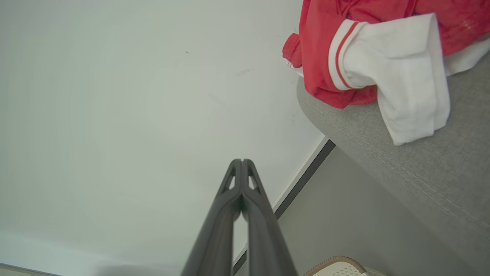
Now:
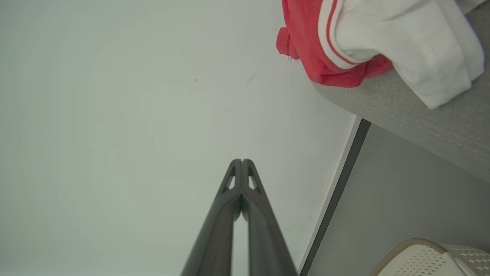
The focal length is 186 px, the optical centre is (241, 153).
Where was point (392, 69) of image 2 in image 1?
[374, 103]
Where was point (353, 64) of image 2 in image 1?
[347, 87]
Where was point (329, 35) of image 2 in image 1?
[339, 54]
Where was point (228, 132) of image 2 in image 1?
[205, 115]
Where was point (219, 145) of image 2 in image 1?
[191, 125]
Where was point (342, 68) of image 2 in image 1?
[337, 88]
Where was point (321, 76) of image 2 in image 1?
[317, 88]
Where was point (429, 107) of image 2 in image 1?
[394, 143]
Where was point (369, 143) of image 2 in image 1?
[327, 166]
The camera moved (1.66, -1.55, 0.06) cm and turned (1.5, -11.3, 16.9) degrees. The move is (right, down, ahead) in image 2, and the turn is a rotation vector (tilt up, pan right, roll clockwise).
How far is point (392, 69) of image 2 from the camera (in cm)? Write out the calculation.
Same point in image 1: (374, 103)
Lens distortion: too large to triangulate
Depth by eye ≈ 17.3 cm
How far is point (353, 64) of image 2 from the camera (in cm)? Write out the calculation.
Same point in image 1: (347, 87)
Lens distortion: small
Corrected for the turn = (347, 87) rotated by (-1.5, 11.3, -16.9) degrees = (372, 47)
Disparity in x = 372 − 353 = 19 px
Pixels from centre = 372 − 241 = 131 px
Depth = (focal length × move right − pixels from centre × move ahead) ÷ disparity = (186 × 1.66 − 131 × 0.06) ÷ 19 = (308.76 − 7.86) ÷ 19 = 300.9 ÷ 19 = 15.8 cm
